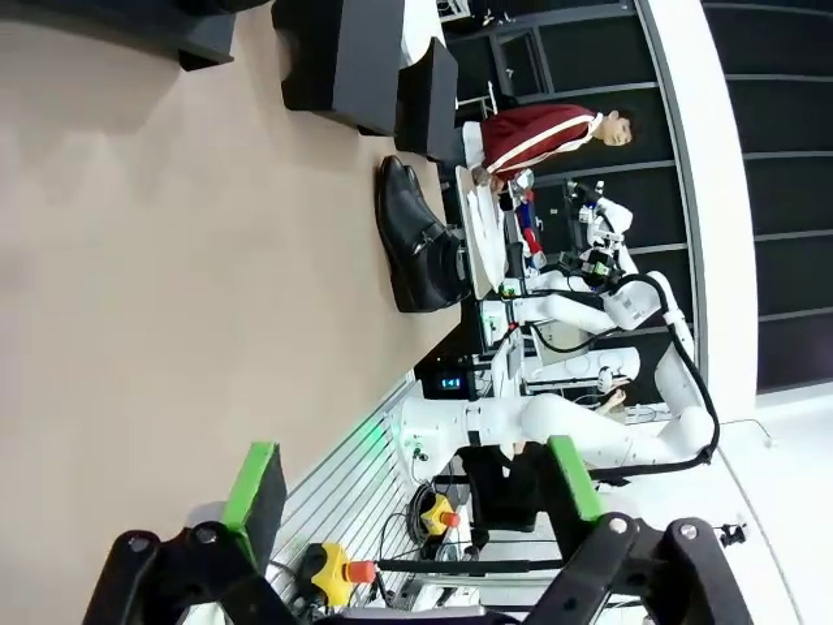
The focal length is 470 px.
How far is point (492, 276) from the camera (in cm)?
250.7
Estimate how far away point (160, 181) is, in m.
0.33
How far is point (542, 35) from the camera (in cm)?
451.1
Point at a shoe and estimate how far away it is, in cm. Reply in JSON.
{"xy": [421, 248], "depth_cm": 74.7}
